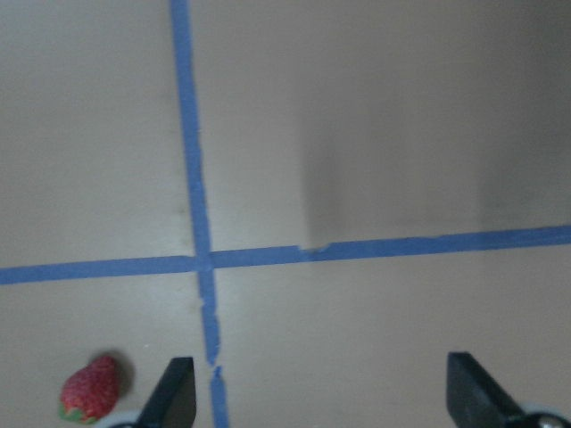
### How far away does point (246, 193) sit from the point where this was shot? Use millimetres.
About 228 mm.

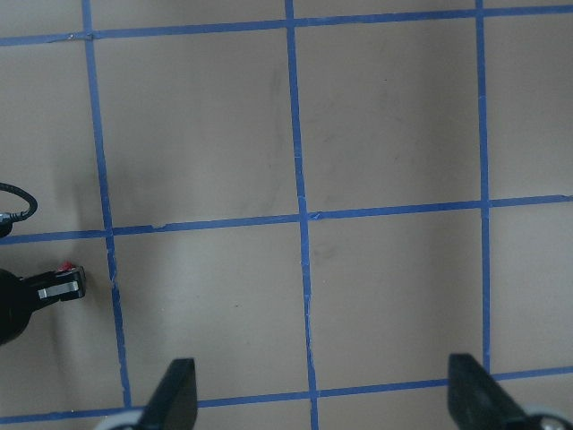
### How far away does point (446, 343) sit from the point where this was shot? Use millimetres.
About 553 mm.

